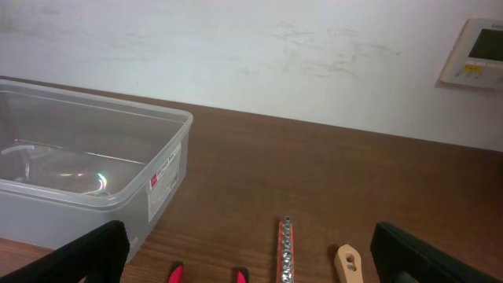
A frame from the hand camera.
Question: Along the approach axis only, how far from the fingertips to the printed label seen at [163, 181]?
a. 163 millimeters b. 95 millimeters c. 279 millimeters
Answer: a. 163 millimeters

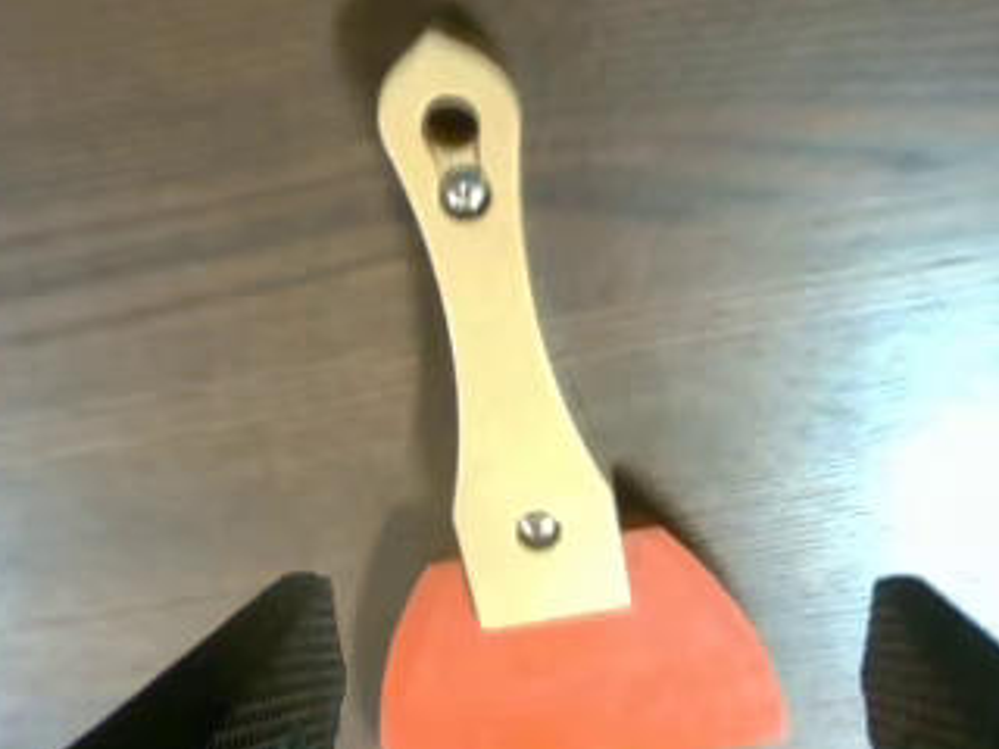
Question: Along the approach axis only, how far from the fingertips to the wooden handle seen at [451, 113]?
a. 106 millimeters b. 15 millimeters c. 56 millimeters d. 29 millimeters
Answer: a. 106 millimeters

